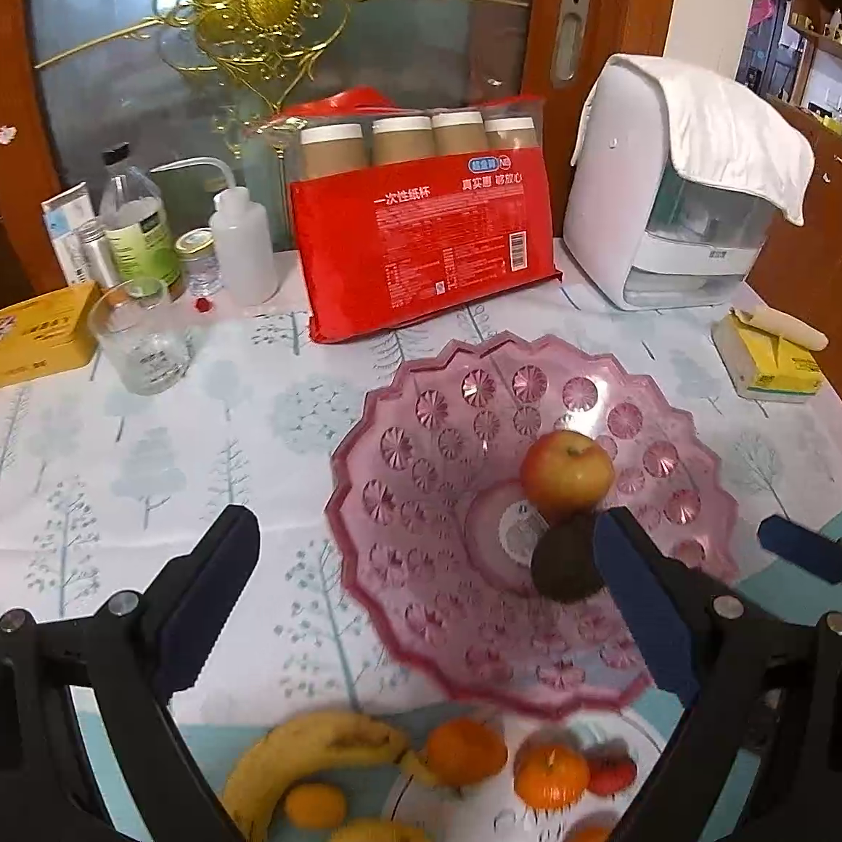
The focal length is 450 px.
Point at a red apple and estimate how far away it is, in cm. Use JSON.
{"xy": [567, 473], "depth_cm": 28.6}
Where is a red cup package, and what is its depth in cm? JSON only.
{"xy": [417, 214], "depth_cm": 37.8}
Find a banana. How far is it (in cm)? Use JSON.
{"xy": [313, 742], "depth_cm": 18.6}
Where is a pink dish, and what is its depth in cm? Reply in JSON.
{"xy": [430, 515], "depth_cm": 30.1}
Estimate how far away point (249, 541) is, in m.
0.10
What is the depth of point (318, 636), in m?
0.26
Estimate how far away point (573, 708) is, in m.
0.17
